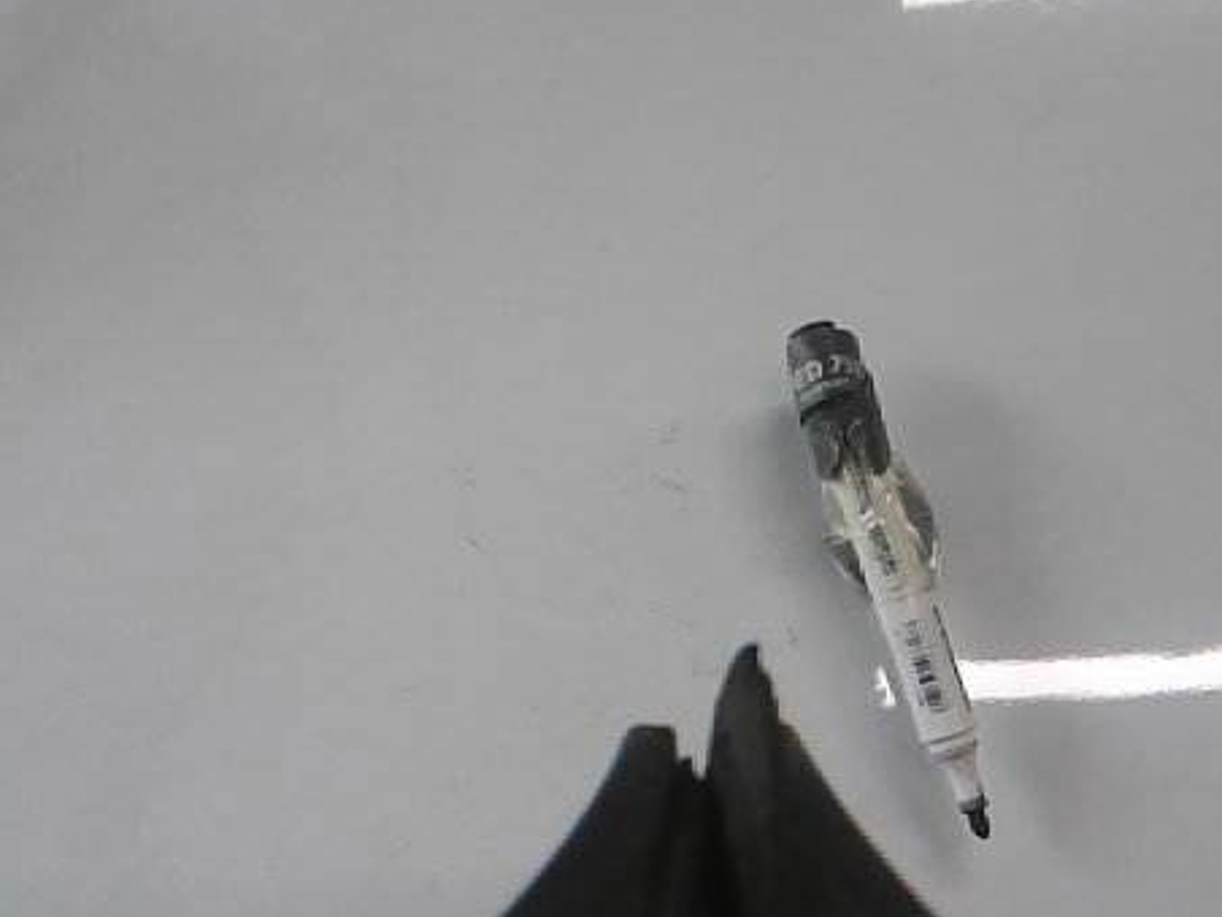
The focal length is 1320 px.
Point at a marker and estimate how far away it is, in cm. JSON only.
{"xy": [890, 563], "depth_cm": 33.4}
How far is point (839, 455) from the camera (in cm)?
33.8
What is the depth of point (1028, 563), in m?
0.356
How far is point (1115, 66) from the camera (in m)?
0.384
